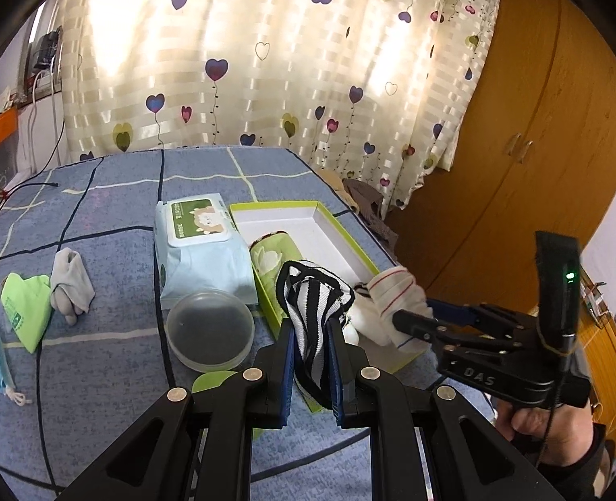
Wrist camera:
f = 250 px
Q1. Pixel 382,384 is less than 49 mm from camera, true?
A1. No

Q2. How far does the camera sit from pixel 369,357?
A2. 247 mm

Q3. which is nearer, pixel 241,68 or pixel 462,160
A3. Pixel 241,68

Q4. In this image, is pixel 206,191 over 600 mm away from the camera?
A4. No

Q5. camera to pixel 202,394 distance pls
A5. 69 mm

